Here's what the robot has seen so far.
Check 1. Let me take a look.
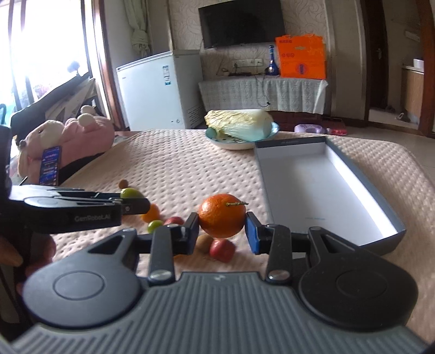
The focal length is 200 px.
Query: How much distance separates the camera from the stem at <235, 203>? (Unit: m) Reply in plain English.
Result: Depth: 0.133 metres.
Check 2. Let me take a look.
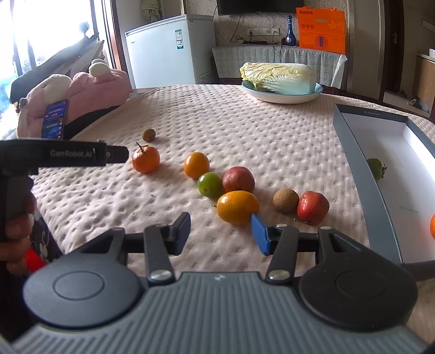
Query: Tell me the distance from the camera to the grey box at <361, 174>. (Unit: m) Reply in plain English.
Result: The camera is 0.185 metres from the grey box at <361, 174>.
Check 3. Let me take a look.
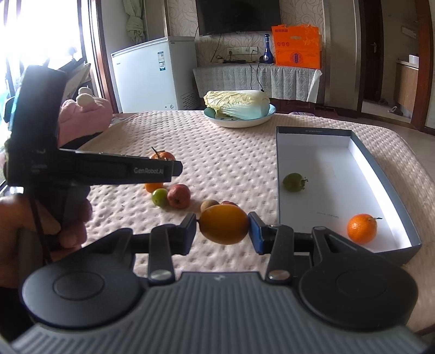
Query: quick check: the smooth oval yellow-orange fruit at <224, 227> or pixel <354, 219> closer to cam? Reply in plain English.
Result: The smooth oval yellow-orange fruit at <224, 227>, it seems.
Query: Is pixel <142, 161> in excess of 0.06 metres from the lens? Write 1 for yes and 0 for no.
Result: 1
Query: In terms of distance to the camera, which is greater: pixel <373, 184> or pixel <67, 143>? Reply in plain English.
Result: Looks like pixel <67, 143>.
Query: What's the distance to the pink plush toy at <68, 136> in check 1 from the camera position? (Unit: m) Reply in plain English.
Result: I'd estimate 0.520 metres.
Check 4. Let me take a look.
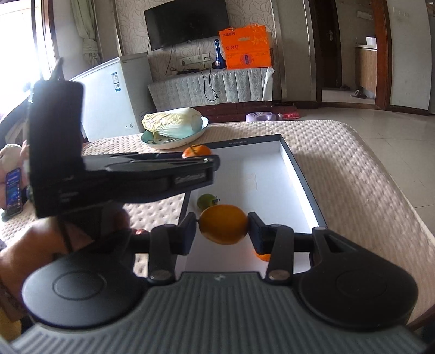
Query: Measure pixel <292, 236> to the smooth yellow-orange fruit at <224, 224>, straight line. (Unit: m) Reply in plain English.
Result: That's roughly 0.050 metres.
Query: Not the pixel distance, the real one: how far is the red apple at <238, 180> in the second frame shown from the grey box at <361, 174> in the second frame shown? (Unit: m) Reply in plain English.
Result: Straight line: 0.140 metres.
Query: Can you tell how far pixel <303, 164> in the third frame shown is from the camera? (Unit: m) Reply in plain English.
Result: The depth is 0.343 metres.
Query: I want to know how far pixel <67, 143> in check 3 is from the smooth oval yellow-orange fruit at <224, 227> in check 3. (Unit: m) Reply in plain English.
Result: Estimated: 0.613 metres.
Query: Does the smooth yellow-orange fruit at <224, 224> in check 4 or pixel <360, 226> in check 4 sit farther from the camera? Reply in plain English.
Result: It would be pixel <360, 226> in check 4.
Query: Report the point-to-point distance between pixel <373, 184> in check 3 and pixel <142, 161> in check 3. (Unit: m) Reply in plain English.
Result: My estimate is 0.334 metres.
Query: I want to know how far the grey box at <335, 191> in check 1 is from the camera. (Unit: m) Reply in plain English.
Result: Roughly 0.313 metres from the viewpoint.
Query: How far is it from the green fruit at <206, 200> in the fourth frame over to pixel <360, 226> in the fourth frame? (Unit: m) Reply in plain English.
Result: Estimated: 0.231 metres.
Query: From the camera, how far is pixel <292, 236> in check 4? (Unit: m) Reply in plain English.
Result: The camera is 0.082 metres from pixel <292, 236> in check 4.
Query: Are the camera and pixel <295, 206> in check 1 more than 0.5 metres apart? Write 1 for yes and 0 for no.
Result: 0
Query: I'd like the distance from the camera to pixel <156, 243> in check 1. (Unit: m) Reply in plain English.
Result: It's about 0.075 metres away.
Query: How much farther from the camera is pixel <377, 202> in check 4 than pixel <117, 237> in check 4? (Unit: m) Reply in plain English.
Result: 0.173 metres behind.
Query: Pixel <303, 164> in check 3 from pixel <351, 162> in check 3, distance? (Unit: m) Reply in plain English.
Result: My estimate is 0.107 metres.
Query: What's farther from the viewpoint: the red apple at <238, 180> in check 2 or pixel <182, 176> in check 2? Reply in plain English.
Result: Pixel <182, 176> in check 2 is farther.
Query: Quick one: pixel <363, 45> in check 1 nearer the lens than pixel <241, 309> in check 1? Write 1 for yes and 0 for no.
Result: 0
